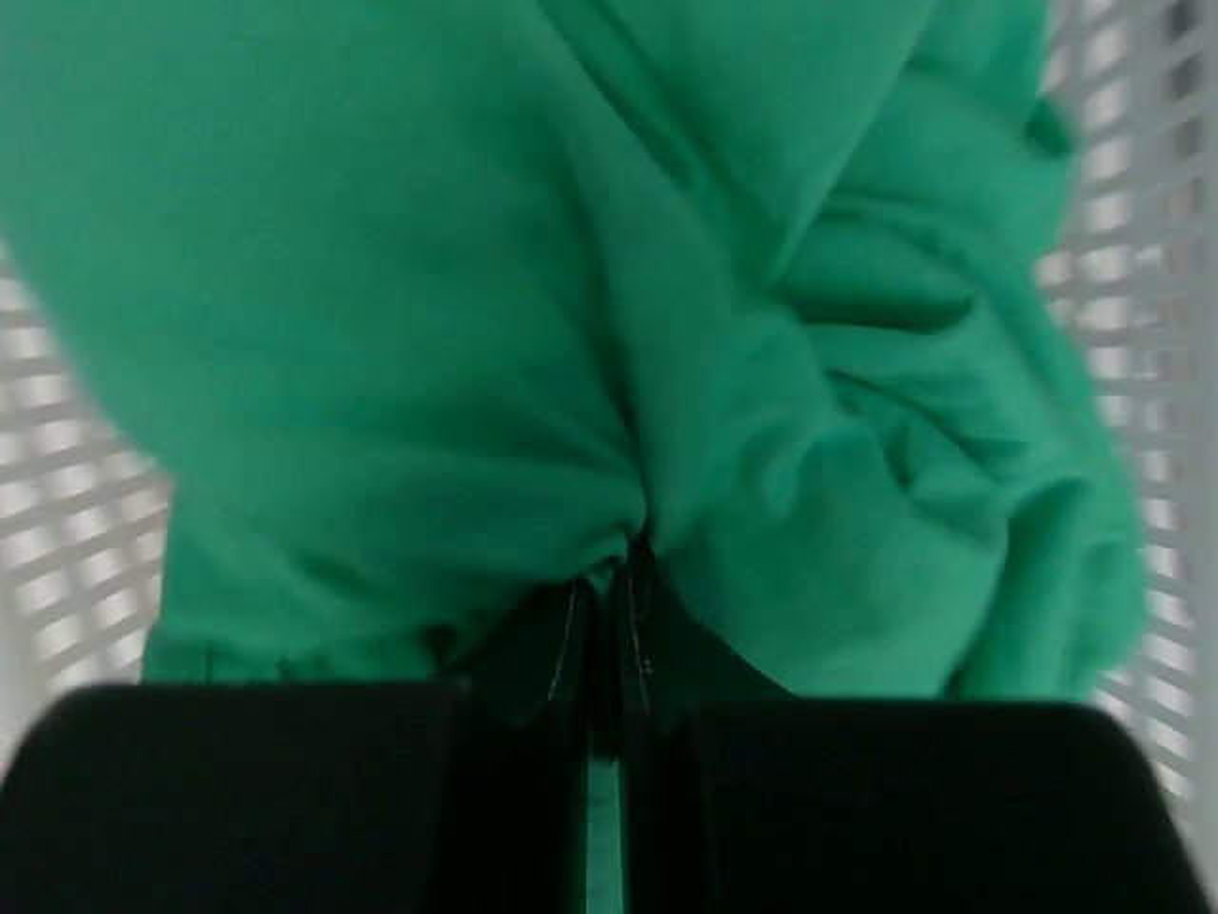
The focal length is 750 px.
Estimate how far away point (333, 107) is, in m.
0.114
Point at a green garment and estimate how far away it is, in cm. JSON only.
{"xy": [459, 294], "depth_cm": 11.9}
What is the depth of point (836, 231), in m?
0.123
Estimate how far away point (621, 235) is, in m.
0.117
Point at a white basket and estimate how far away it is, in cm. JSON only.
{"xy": [1118, 46], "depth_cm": 14.0}
